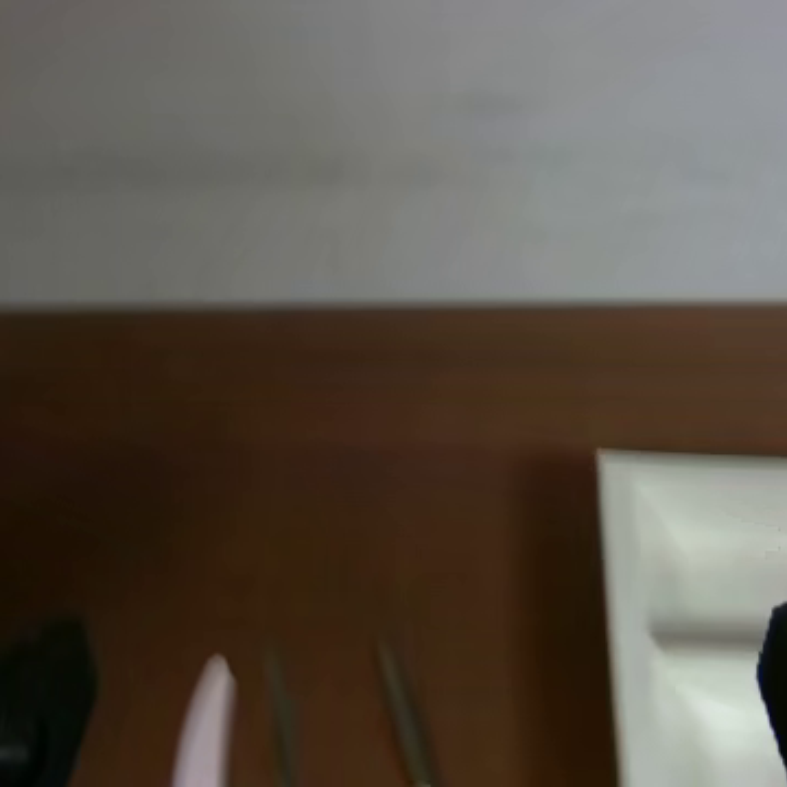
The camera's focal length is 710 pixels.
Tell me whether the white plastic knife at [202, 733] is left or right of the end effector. left
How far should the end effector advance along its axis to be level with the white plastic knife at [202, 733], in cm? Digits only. 18.4
